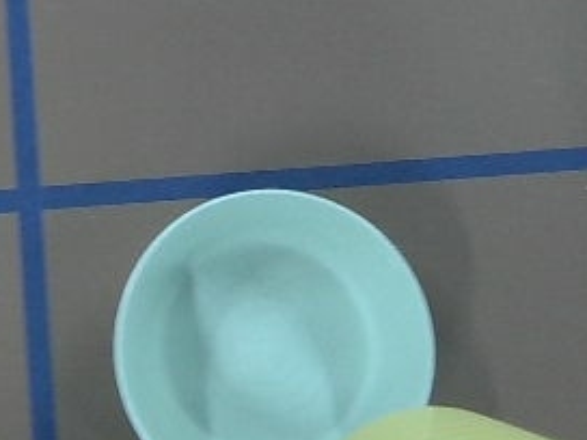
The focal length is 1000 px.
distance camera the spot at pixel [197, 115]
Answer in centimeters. 43.4
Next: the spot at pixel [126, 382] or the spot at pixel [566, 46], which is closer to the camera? spot at pixel [126, 382]
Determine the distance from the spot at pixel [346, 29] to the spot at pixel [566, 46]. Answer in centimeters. 9.9
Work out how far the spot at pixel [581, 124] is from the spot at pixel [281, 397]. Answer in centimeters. 17.9
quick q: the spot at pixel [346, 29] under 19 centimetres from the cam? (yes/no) no
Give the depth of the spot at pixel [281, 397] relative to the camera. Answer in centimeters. 41.0
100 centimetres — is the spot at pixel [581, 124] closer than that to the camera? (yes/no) yes
